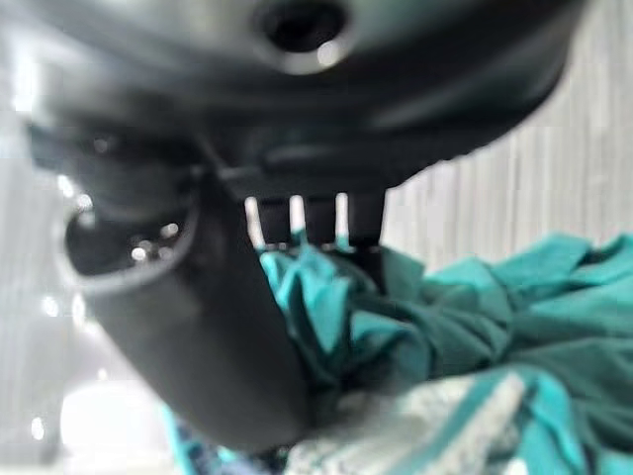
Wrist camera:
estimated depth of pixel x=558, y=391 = 7.7 centimeters
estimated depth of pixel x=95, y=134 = 5.2 centimeters
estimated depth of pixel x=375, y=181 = 7.5 centimeters
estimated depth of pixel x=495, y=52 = 4.8 centimeters
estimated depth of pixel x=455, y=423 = 7.7 centimeters
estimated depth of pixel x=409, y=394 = 8.8 centimeters
